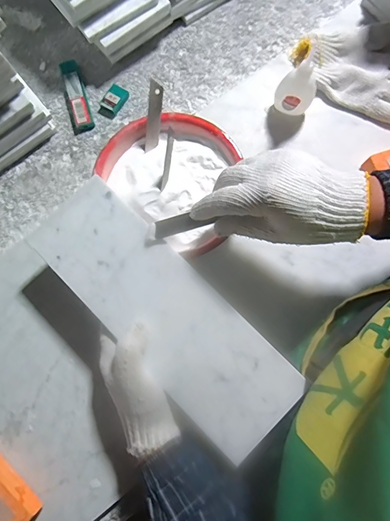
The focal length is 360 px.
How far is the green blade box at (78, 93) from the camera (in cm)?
47.5
